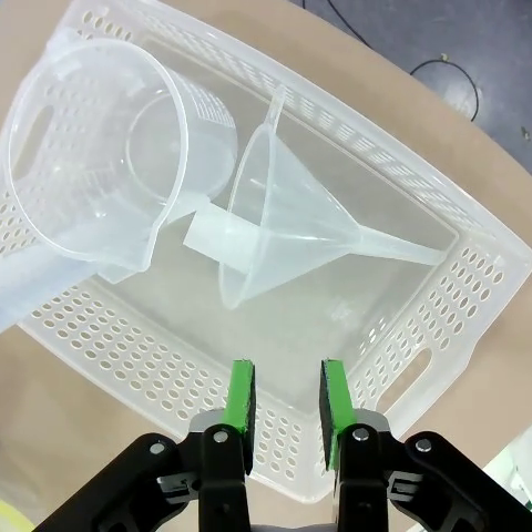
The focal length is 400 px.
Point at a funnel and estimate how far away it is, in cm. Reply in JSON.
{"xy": [283, 226], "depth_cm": 26.5}
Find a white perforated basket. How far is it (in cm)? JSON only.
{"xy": [152, 337], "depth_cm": 29.2}
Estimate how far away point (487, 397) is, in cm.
28.9
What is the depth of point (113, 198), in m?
0.272
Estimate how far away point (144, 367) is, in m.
0.264
